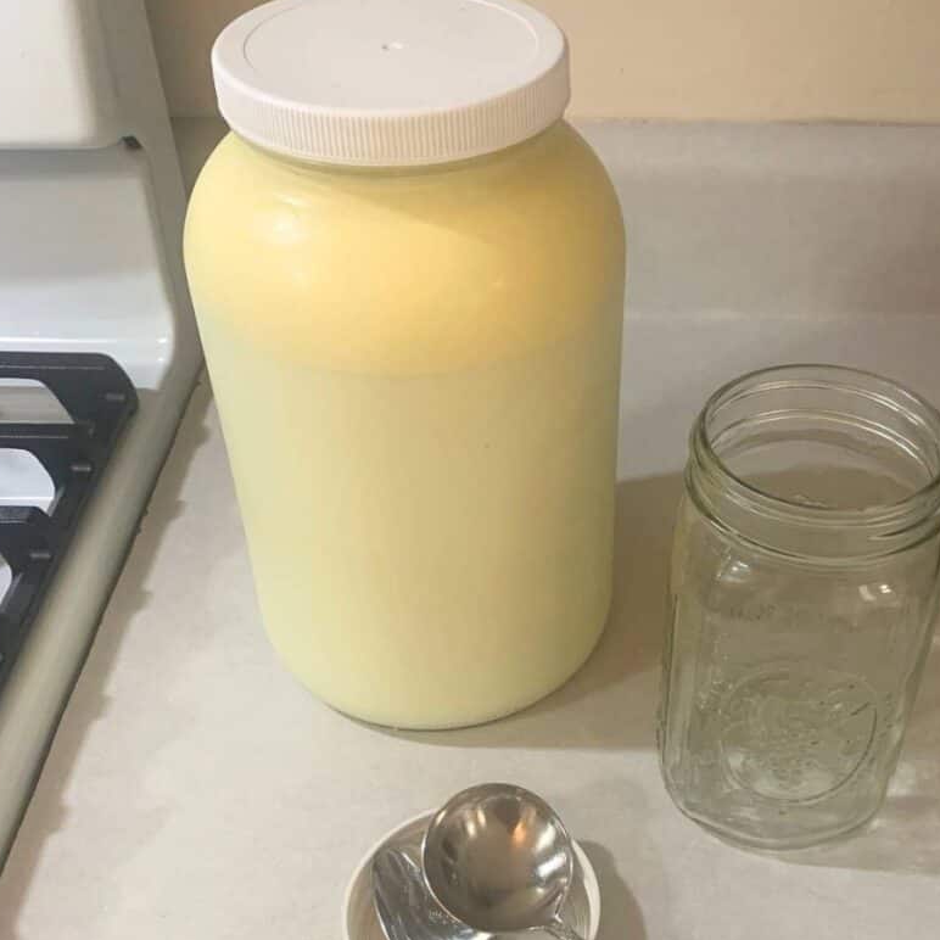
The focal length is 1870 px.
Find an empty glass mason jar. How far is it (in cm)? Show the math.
Pixel: (800, 602)
Opposite edges: (759, 845), (841, 369)
Size in pixels = √((841 − 759)² + (845 − 369)²) = 483 px
Real size ≈ 18.5 cm
Depth = focal length × real size ÷ size in pixels = 1870 × 18.5 ÷ 483 = 71.6 cm
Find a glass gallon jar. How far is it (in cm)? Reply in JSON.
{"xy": [415, 343], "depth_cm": 60.3}
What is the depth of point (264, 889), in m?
0.671
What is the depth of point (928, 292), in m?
0.914
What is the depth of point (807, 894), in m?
0.674
